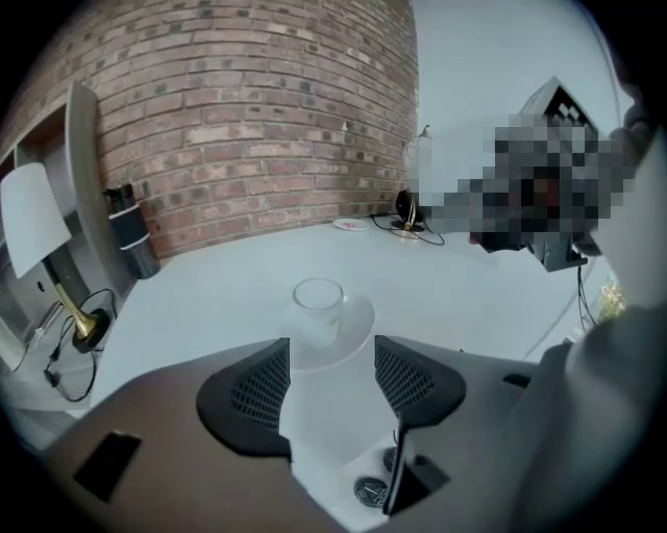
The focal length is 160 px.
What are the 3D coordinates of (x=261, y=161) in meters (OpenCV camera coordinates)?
(-0.226, -0.327, 0.422)

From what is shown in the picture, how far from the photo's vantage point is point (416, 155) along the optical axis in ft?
1.296

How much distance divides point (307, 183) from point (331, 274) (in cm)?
38.4

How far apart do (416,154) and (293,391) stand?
2.055 feet

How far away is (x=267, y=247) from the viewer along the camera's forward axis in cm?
45.8

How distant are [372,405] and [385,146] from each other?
912mm

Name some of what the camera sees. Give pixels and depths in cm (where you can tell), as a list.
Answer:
- white dish (359, 323): 24.2 cm
- clear glass cup (317, 309)
- dark bottle (131, 232)

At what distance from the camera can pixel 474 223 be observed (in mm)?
113

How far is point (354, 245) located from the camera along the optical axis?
49.1 centimetres

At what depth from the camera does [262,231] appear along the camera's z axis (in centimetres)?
53.4

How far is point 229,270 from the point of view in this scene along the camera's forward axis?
1.148 feet

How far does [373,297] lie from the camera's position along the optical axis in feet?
0.969

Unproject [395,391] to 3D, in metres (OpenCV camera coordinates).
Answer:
(0.034, 0.069, 0.068)

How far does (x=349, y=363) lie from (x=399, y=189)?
93.6 cm

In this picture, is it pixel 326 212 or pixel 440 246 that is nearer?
pixel 440 246

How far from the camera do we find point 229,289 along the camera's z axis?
291mm

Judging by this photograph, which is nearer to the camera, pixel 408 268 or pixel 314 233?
pixel 408 268

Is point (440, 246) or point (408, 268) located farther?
point (440, 246)
